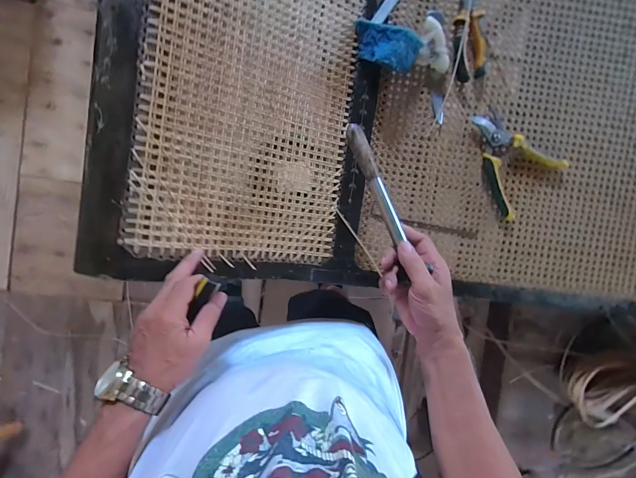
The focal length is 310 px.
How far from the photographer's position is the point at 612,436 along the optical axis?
0.667 m

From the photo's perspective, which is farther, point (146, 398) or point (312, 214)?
point (312, 214)

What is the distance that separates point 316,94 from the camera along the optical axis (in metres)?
0.504

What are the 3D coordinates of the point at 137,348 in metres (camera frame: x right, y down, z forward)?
(-0.196, 0.120, 0.344)

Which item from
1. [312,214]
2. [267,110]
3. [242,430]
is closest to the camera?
[242,430]

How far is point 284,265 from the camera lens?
20.79 inches

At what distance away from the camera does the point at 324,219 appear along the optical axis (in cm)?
53.7

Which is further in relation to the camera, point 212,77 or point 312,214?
point 312,214

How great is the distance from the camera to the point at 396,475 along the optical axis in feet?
0.861

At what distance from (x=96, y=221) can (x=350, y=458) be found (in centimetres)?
39.6

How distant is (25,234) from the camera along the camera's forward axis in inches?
46.75

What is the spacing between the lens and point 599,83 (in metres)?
0.556

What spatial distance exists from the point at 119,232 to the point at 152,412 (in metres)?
0.209

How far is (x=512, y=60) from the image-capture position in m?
0.542

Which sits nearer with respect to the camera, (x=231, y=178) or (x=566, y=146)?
(x=231, y=178)

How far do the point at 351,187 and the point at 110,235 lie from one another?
14.11 inches

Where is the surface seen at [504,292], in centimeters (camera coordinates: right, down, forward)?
(33.5, 9.5, 55.5)

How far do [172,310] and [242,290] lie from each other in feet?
3.038

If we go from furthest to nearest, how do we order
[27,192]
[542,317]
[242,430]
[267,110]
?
[27,192] > [542,317] > [267,110] > [242,430]

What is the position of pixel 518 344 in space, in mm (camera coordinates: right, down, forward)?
(429, 224, 659)

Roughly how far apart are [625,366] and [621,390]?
5.3 cm

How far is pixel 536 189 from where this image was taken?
550 mm

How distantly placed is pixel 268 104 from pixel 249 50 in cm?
7.3
